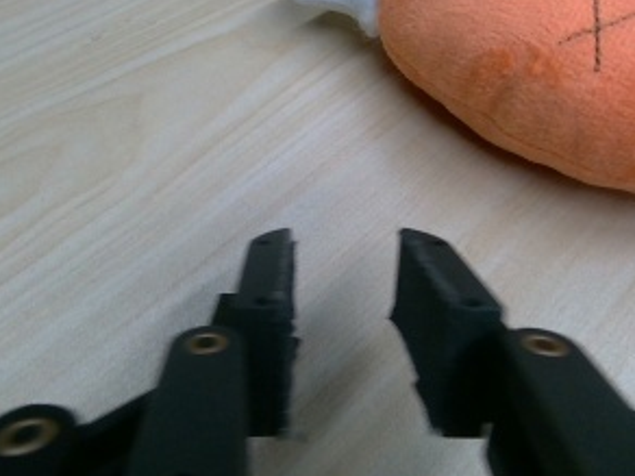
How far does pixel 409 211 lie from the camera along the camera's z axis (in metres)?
0.14

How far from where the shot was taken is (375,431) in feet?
0.38

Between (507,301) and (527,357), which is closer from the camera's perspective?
(527,357)

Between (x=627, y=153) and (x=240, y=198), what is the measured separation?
0.11 meters

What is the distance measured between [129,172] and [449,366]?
11.1 cm

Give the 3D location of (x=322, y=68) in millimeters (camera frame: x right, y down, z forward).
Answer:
(2, -60, 168)

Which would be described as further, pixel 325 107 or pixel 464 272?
pixel 325 107

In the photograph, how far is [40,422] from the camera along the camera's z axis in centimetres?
5.9

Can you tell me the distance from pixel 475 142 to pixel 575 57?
0.135ft

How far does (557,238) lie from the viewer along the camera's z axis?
14.3cm

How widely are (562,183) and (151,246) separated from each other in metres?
0.13

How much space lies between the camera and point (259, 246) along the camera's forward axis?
0.09 m

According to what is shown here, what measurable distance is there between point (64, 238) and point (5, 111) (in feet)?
0.18

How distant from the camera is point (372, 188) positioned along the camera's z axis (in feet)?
0.48

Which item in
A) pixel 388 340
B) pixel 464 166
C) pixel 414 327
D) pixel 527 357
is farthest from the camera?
pixel 464 166

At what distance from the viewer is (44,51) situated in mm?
164

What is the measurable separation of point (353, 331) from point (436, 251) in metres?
0.04

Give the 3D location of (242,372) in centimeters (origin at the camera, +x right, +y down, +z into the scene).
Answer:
(-1.0, 1.8, 6.4)

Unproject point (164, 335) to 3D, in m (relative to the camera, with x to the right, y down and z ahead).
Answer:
(-0.040, 0.026, 0.122)

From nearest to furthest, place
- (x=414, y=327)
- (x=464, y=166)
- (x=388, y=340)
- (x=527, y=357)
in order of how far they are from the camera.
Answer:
(x=527, y=357)
(x=414, y=327)
(x=388, y=340)
(x=464, y=166)

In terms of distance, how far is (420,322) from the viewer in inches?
3.39

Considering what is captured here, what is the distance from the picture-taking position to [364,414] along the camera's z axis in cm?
11.7

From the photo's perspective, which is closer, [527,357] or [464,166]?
[527,357]
